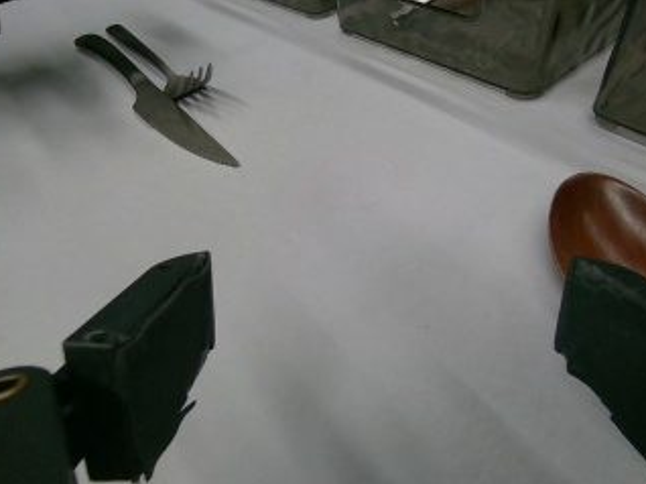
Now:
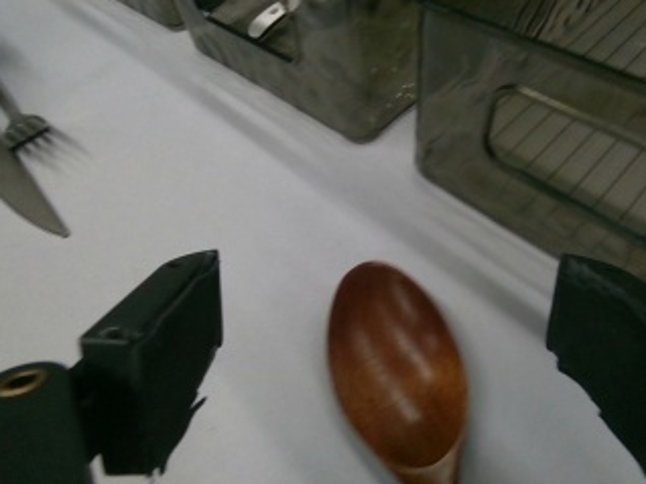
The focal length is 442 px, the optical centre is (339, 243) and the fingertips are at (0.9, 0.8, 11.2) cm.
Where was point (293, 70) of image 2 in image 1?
[466, 27]
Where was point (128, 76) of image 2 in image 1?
[277, 50]
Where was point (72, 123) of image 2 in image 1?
[226, 83]
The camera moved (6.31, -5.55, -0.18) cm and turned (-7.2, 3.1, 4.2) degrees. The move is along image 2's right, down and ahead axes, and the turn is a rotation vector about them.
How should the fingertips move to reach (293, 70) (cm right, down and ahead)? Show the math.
Same point in image 1: (466, 27)
Lens distortion: small
Without the rotation = (466, 27) rotated by (7.2, -3.1, -4.2) degrees = (430, -52)
Parallax in x = 430 − 293 = 137 px
Pixels from centre = 430 − 339 = 91 px
Depth = (focal length × move right − pixels from centre × move ahead) / parallax = (442 × 6.31 − 91 × (-0.18)) / 137 = (2789.02 − (-16.38)) / 137 = 2805.4 / 137 = 20.5 cm
Right of the camera = (x − centre x) × depth / focal length = (293 − 339) × 20.5 / 442 = -2.1 cm
Down from the camera = (y − centre y) × depth / focal length = (70 − 243) × 20.5 / 442 = -8.0 cm
Offset = (right, down, depth) − fingertips = (-2.1, -8.0, 20.5) − (0.9, 0.8, 11.2) = (-3.0, -8.8, 9.3) cm
Between the fingers? no
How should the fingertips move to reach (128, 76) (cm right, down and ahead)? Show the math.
Same point in image 1: (277, 50)
Lens distortion: small
Without the rotation = (277, 50) rotated by (7.2, -3.1, -4.2) degrees = (230, -16)
Parallax in x = 230 − 128 = 102 px
Pixels from centre = 230 − 339 = -109 px
Depth = (focal length × move right − pixels from centre × move ahead) / parallax = (442 × 6.31 − (-109) × (-0.18)) / 102 = (2789.02 − 19.62) / 102 = 2769.4 / 102 = 27.2 cm
Right of the camera ≈ -13.1 cm
Down from the camera ≈ -10.4 cm
Offset = (right, down, depth) − fingertips = (-13.1, -10.4, 27.2) − (0.9, 0.8, 11.2) = (-14.0, -11.2, 16.0) cm
Between the fingers? no
